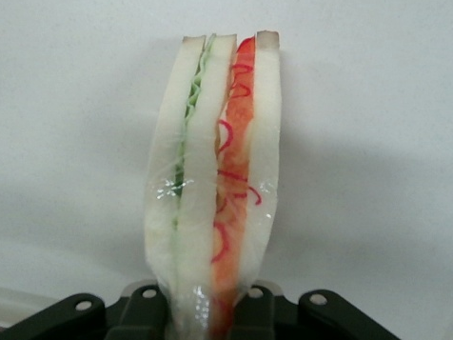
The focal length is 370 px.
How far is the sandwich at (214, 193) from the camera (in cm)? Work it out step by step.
True span ≈ 4.3 cm
Edges: (145, 190), (276, 197)
Span in the image = √((276 - 145)² + (197 - 190)²) = 131 px
Distance = focal length × true span / span in the image = 370 × 4.3 / 131 = 12.1 cm
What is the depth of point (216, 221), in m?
0.116
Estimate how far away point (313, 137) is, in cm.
21.6
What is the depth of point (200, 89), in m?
0.135
